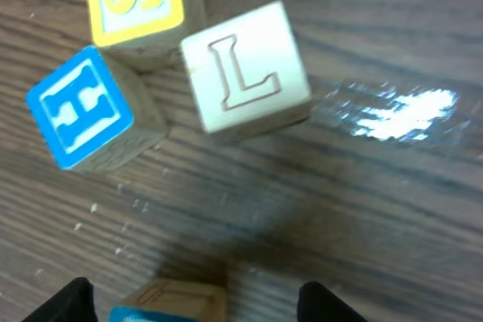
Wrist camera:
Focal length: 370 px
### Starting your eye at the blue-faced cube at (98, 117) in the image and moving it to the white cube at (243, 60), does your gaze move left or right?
right

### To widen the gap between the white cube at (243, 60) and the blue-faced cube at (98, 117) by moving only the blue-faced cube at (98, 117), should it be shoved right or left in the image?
left

